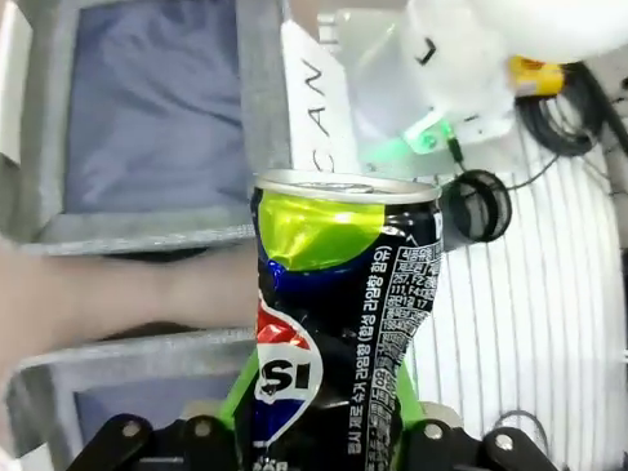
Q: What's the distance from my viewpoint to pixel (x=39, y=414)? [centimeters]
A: Close to 29 cm.
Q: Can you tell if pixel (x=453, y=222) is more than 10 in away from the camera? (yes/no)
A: Yes
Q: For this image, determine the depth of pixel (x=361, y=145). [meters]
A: Roughly 0.58 m from the viewpoint.
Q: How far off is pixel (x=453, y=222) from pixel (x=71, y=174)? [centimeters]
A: It comes to 40 cm.
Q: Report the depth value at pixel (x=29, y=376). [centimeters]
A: I'd estimate 27 cm.
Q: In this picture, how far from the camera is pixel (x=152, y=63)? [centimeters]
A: It's 40 cm away.
